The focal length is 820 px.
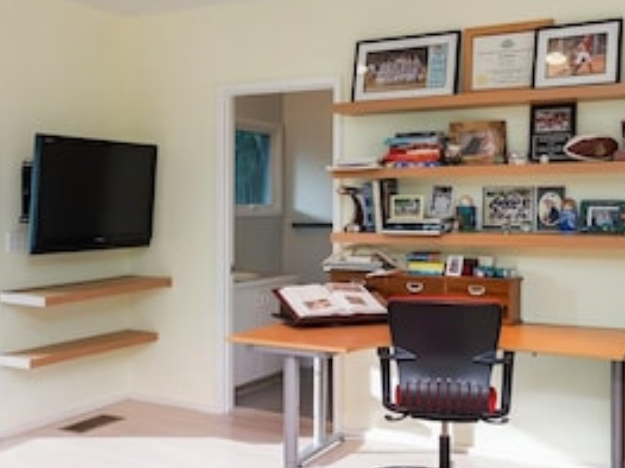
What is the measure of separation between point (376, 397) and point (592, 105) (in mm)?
1994

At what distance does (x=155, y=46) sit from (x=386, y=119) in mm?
1785

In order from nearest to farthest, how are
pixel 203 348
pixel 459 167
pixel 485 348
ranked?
pixel 485 348 → pixel 459 167 → pixel 203 348

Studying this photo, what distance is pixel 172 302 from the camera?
18.2 feet

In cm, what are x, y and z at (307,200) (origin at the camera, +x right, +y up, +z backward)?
(-5, 28, -693)

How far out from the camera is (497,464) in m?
4.34

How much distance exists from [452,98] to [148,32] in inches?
91.2

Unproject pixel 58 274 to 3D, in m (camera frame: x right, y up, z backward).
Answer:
(-1.61, -0.25, -5.13)

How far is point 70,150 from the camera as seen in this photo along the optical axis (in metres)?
4.70

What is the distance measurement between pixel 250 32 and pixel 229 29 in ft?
0.53

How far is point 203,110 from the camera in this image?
5363mm

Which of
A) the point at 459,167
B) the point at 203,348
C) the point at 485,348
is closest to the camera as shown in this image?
the point at 485,348

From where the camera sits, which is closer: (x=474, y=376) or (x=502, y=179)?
(x=474, y=376)

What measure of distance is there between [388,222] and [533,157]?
0.85 m

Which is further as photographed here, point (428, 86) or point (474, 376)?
point (428, 86)

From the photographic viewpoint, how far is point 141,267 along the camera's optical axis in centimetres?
566

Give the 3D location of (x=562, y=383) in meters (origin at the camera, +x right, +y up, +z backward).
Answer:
(1.28, -0.77, -4.32)

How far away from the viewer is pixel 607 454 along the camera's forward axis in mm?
4219

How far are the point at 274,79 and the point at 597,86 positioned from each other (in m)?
1.95

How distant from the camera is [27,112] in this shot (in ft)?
16.0

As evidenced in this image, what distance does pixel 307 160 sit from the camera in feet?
22.7

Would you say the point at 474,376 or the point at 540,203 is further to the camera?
the point at 540,203

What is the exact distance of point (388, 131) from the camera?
15.5ft
